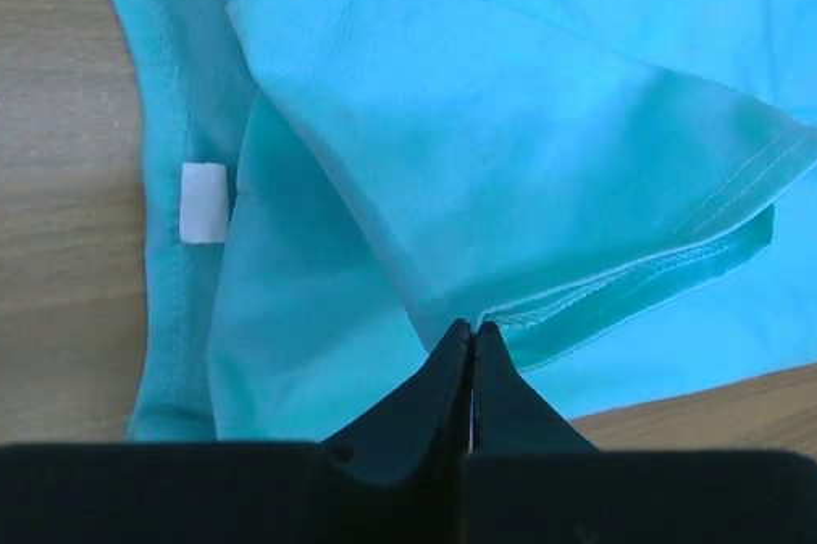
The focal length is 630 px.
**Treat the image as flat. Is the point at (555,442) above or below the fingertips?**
below

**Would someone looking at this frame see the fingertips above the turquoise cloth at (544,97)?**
no

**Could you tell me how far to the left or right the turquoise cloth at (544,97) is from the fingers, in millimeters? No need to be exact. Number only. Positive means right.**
23

